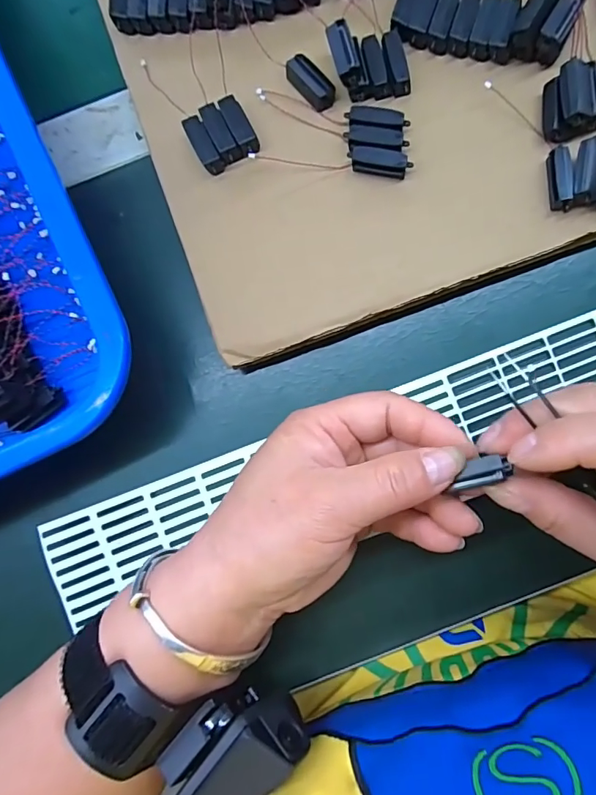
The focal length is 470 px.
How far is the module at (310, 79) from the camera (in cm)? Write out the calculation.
Edges: (289, 59), (332, 106)
Real size ≈ 3.2 cm
Size in pixels = √((332 − 289)² + (106 − 59)²) = 64 px
Depth = focal length × real size ÷ size in pixels = 470 × 3.2 ÷ 64 = 23.5 cm
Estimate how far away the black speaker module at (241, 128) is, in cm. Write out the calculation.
Edges: (224, 97), (254, 153)
Real size ≈ 3.2 cm
Size in pixels = √((254 − 224)² + (153 − 97)²) = 64 px
Depth = focal length × real size ÷ size in pixels = 470 × 3.2 ÷ 64 = 23.5 cm
